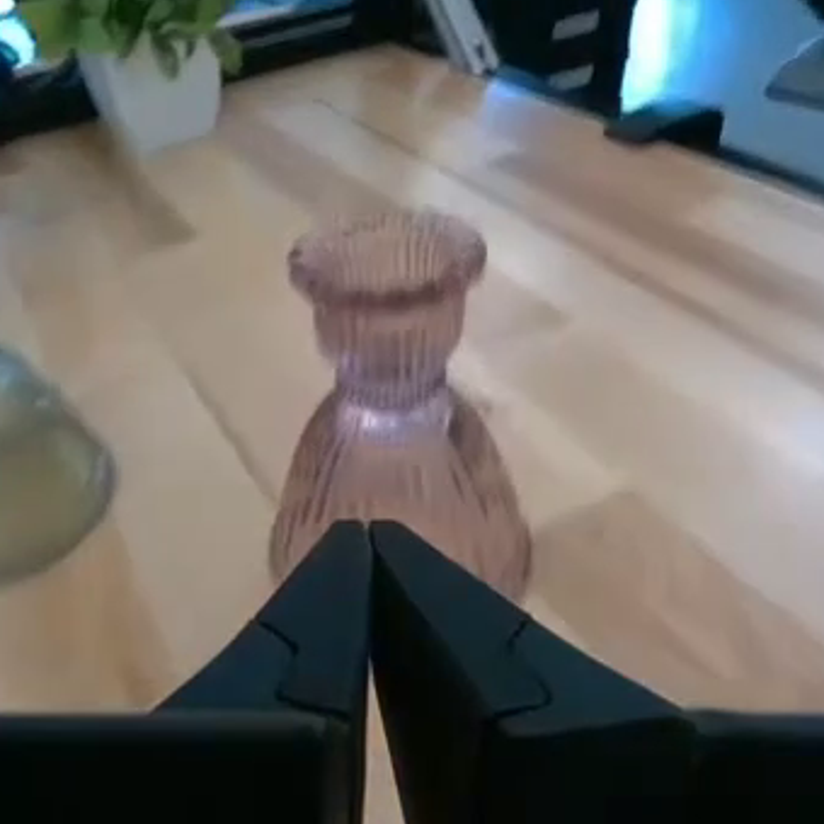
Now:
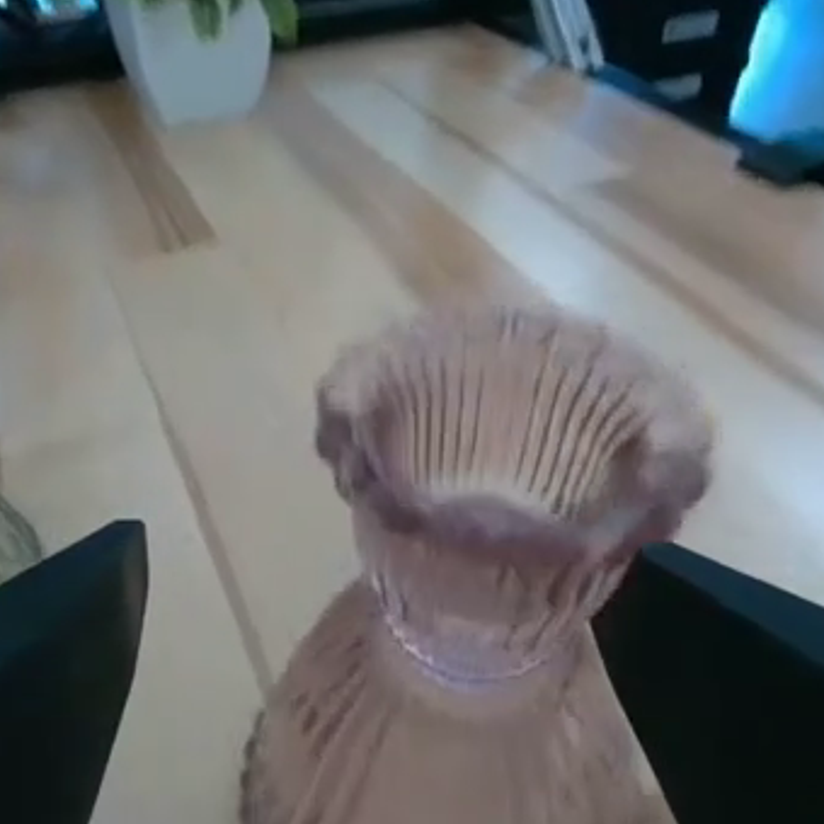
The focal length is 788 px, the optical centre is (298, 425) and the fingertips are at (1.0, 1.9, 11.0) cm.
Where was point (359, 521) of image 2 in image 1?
[324, 320]
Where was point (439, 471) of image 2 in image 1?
[363, 278]
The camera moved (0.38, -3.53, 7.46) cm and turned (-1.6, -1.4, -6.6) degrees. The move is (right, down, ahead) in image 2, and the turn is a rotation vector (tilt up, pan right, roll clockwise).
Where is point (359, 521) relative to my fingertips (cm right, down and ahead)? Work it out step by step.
Same point in image 1: (324, 320)
Lens distortion: small
With the camera's turn undone = (324, 320) rotated by (1.6, 1.4, 6.6) degrees = (357, 302)
Shift in y = 302 - 521 = -219 px
Pixels from centre = 302 - 425 = -123 px
Depth = (focal length * move down - pixels from centre * move ahead) / shift = (788 * (-3.53) - (-123) * 7.46) / (-219) = (-2781.64 - (-917.58)) / (-219) = -1864.06 / (-219) = 8.5 cm
Right of the camera = (x - centre x) * depth / focal length = (359 - 298) * 8.5 / 788 = 0.7 cm
Down from the camera = (y - centre y) * depth / focal length = (521 - 425) * 8.5 / 788 = 1.0 cm
Offset = (right, down, depth) - fingertips = (0.7, 1.0, 8.5) - (1.0, 1.9, 11.0) = (-0.3, -0.9, -2.5) cm
Between the fingers? maybe
